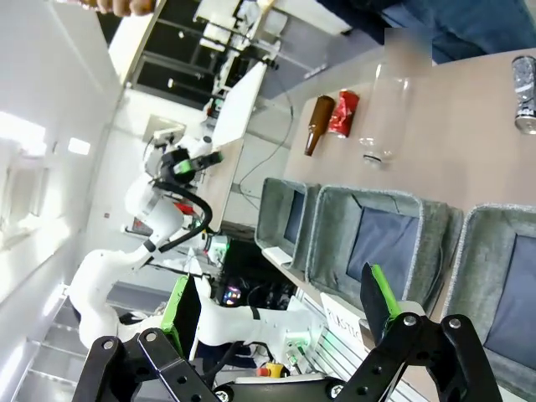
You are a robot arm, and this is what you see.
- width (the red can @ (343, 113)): 5.9 cm
